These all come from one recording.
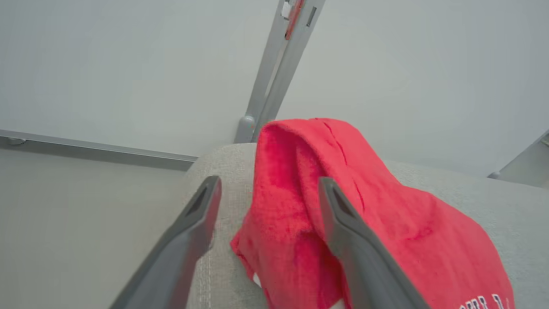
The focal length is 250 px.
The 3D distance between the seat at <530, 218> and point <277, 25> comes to 56 centimetres.
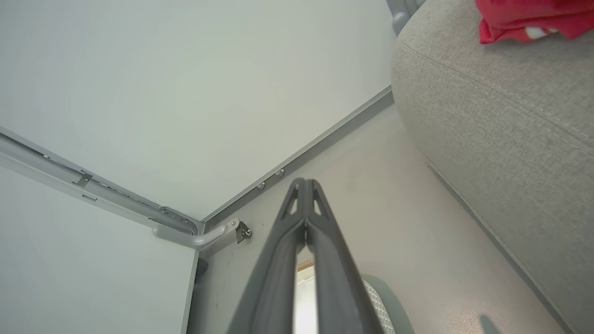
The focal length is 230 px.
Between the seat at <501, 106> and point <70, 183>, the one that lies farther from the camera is point <70, 183>.
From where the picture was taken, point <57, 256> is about 51 centimetres away.
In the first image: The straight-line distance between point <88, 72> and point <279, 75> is 40 centimetres.
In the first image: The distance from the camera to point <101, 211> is 53 centimetres.
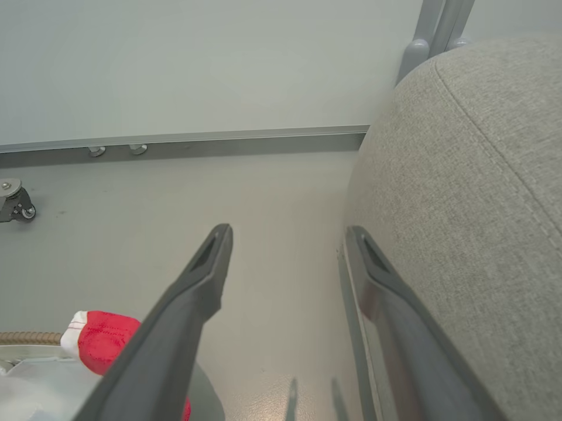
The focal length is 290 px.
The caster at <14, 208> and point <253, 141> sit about 49 centimetres from each other.
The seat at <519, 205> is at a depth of 14 centimetres.
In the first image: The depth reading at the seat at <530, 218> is 40 centimetres.
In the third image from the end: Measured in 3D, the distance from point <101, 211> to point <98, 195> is 5 centimetres.
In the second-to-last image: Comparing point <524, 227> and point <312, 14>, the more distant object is point <312, 14>.
